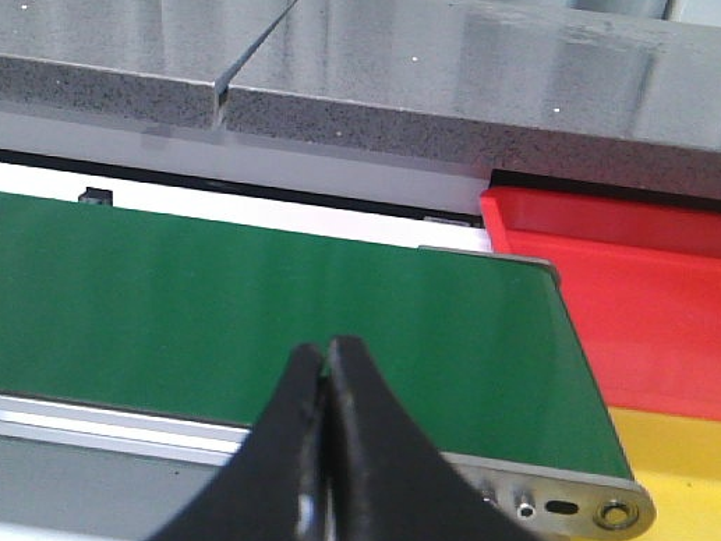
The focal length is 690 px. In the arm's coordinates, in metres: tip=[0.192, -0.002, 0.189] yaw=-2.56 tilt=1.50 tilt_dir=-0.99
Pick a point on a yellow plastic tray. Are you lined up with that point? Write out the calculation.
Yellow plastic tray: pixel (704, 470)
Where the gripper would land if lowered straight down: below the image
Offset right in the image ≈ 0.201 m
Offset up in the image ≈ 0.166 m
Image right, in the arm's axes = (cos(yaw), sin(yaw)) = (cos(-2.56), sin(-2.56)) = (-0.836, -0.549)
Image up, in the arm's axes = (-sin(yaw), cos(yaw)) = (0.549, -0.836)
Move = offset right × image right + offset up × image up = 0.201 × (-0.836, -0.549) + 0.166 × (0.549, -0.836) = (-0.077, -0.249) m
New position = tip + move = (0.192, -0.002) + (-0.077, -0.249) = (0.115, -0.251) m
Length of the move = √((-0.077)² + (-0.249)²) = 0.261 m
Lined up (within 0.02 m)? 0.261 ≥ 0.02, so no
